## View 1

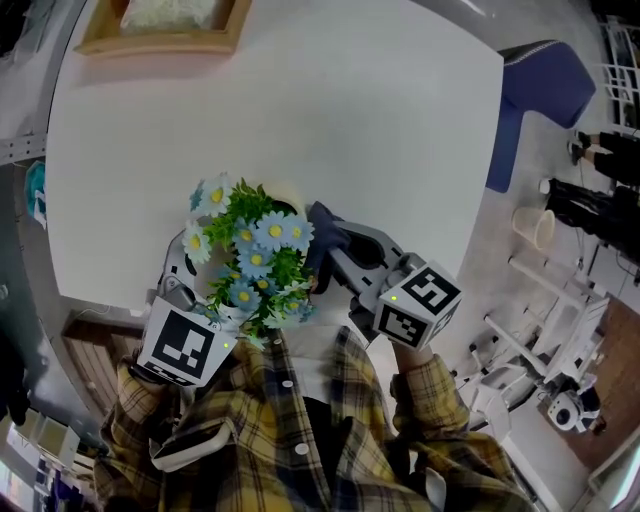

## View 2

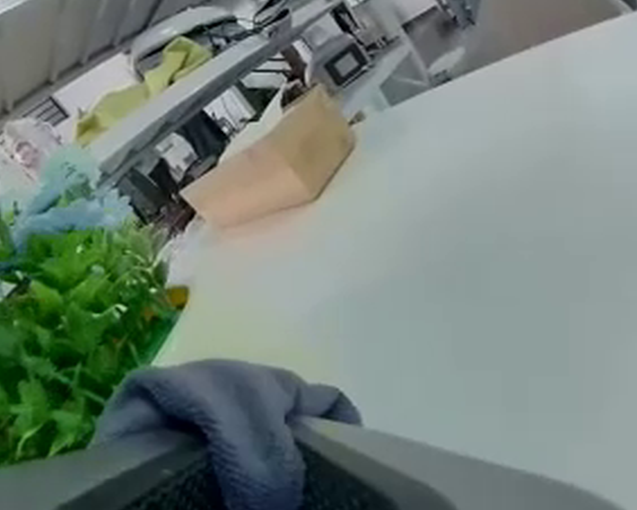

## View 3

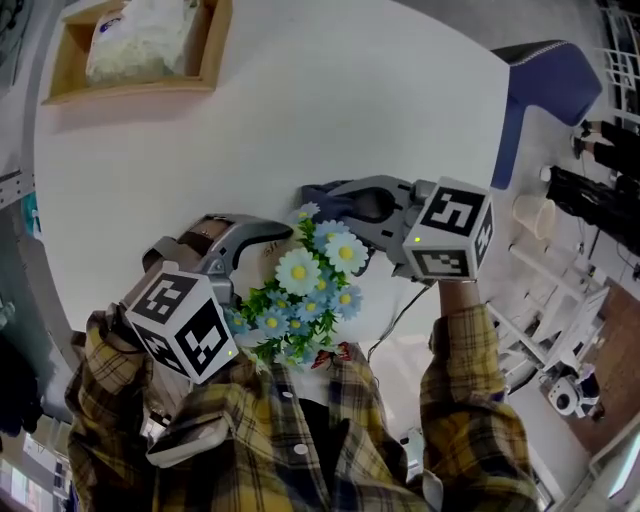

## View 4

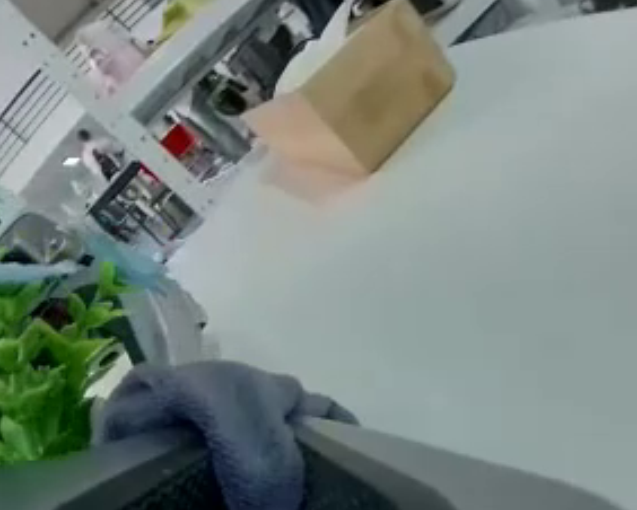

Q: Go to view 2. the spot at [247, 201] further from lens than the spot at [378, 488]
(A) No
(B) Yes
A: (B) Yes
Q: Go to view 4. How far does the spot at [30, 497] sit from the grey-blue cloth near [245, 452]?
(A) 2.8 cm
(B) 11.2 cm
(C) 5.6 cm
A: (C) 5.6 cm
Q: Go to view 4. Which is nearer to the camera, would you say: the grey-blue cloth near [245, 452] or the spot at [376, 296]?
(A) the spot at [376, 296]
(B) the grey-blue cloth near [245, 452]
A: (B) the grey-blue cloth near [245, 452]
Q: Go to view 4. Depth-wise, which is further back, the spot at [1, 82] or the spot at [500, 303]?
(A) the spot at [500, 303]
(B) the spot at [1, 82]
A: (B) the spot at [1, 82]
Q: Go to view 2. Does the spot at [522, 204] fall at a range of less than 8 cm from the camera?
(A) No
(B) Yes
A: (A) No
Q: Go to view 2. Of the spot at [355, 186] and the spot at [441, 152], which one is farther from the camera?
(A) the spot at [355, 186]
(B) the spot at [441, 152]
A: (A) the spot at [355, 186]
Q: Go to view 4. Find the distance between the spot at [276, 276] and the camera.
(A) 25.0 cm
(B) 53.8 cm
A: (A) 25.0 cm
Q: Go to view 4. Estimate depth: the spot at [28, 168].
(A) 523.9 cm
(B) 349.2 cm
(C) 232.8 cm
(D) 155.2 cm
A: (A) 523.9 cm
